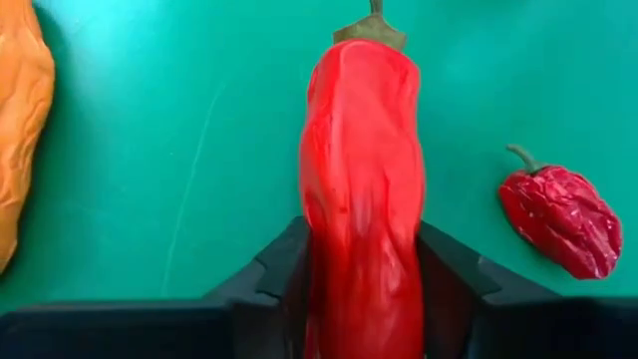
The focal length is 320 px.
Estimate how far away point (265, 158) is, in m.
0.120
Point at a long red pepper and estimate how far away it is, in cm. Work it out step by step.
Pixel: (364, 189)
Edge pixels: (302, 199), (423, 199)
Size in pixels = 423 − 302 = 121 px
Physical size ≈ 3.4 cm
Depth = focal length × physical size / size in pixels = 320 × 3.4 / 121 = 9.0 cm
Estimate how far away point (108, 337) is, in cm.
3.6
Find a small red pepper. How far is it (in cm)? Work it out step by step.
Pixel: (560, 216)
Edge pixels: (533, 245), (583, 176)
Size in pixels = √((583 − 533)² + (245 − 176)²) = 85 px
Physical size ≈ 2.9 cm
Depth = focal length × physical size / size in pixels = 320 × 2.9 / 85 = 10.9 cm
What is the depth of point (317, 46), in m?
0.139
